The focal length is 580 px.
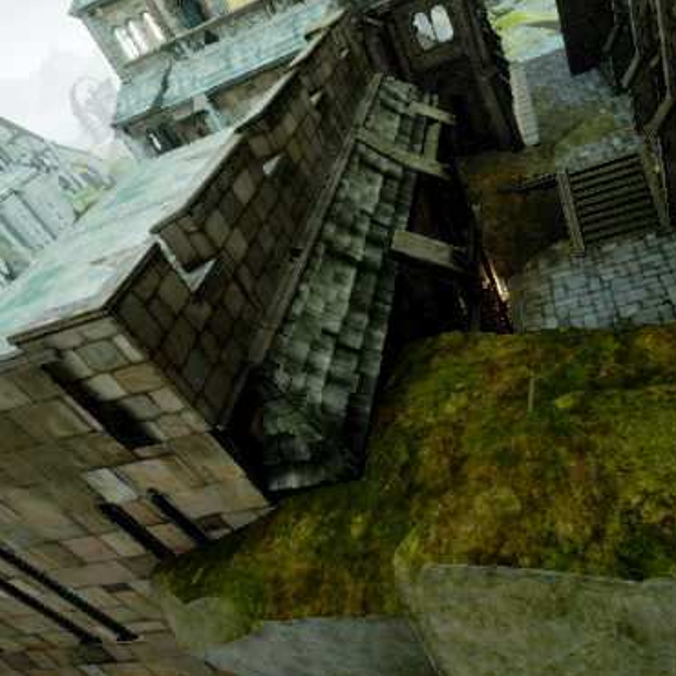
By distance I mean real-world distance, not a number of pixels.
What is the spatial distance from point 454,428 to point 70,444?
5011mm

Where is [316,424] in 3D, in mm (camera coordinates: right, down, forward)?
(-236, 1185, 7999)

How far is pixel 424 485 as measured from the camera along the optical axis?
689 cm

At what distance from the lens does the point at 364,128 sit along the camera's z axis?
49.3ft

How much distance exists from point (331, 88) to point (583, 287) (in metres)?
14.9

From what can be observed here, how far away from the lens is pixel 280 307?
30.4 ft

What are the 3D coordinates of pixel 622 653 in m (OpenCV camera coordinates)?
(2.06, 2.28, 3.96)

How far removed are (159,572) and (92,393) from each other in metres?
3.84

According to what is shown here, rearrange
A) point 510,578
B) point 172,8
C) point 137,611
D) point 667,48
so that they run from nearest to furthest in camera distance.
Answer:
point 510,578, point 137,611, point 667,48, point 172,8

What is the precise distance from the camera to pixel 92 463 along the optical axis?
27.3 ft

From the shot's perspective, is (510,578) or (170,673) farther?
(170,673)

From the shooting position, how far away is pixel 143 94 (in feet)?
117

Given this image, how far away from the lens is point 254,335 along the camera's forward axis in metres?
8.69

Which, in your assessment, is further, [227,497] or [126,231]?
[126,231]

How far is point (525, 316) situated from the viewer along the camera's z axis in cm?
2439

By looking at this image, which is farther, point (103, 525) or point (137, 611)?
point (137, 611)

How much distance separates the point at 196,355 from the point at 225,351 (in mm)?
603

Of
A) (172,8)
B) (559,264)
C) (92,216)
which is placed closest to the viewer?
(92,216)

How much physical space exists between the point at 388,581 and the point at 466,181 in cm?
2807

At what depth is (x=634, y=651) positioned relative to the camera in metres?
3.90

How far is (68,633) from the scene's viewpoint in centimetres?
1248

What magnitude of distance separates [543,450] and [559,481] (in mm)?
352

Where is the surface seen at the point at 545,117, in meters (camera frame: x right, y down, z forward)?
(12.62, -13.24, 34.16)
